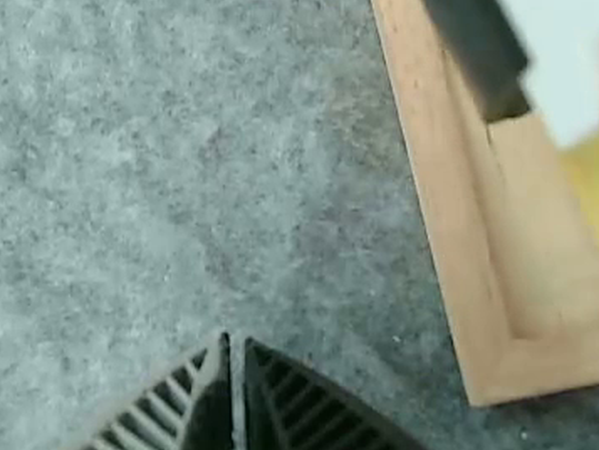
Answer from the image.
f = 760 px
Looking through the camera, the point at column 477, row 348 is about 0.13 meters away.
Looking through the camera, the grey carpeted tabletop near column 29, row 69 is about 0.16 meters away.
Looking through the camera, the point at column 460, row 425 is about 0.13 meters away.
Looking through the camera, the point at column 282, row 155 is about 0.15 meters away.
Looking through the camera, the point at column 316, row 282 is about 0.14 meters away.
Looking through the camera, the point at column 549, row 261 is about 0.14 meters away.
